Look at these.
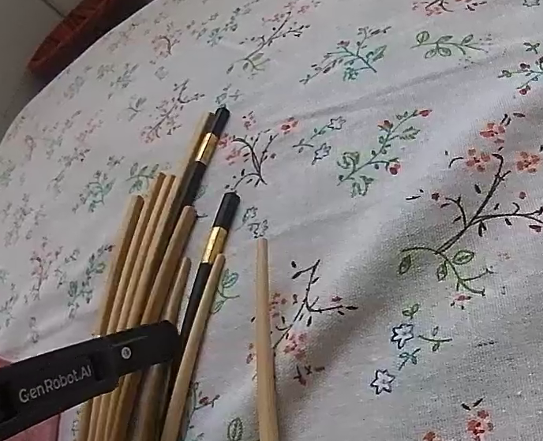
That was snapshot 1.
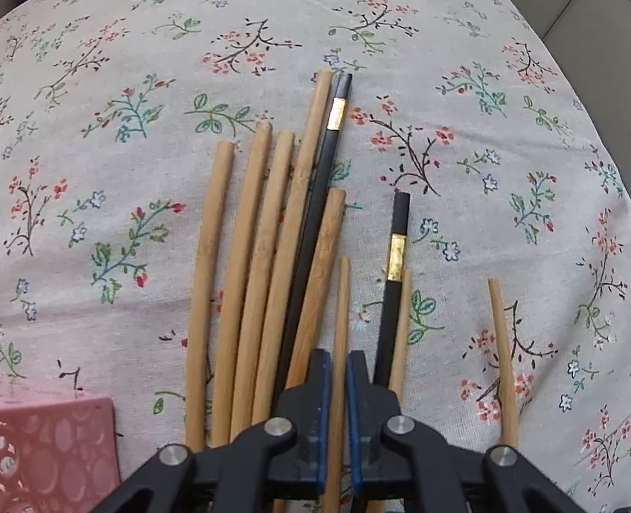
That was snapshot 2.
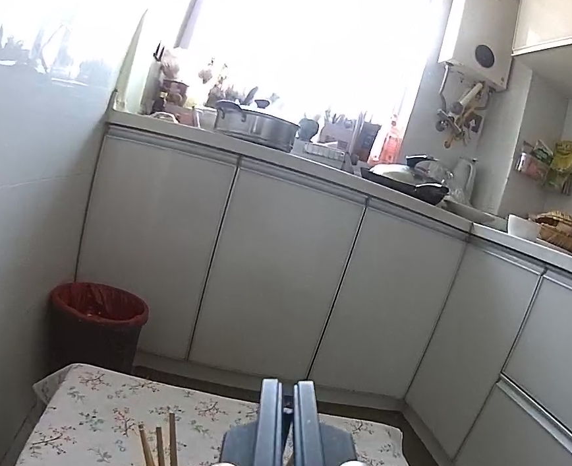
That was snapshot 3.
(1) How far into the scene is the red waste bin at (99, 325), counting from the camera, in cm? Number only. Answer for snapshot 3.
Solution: 83
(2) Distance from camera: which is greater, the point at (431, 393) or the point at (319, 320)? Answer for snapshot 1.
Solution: point at (319, 320)
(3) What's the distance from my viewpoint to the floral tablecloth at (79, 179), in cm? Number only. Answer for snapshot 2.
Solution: 14
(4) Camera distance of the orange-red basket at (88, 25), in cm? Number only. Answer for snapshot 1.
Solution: 78
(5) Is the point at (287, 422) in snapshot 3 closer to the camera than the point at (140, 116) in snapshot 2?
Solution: Yep
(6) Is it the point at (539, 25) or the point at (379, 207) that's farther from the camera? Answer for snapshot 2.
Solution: point at (539, 25)
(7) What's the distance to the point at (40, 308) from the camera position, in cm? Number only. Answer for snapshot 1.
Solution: 33
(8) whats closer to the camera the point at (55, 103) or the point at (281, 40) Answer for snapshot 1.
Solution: point at (281, 40)
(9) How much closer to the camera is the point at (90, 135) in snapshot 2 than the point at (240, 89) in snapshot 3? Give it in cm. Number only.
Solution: 152
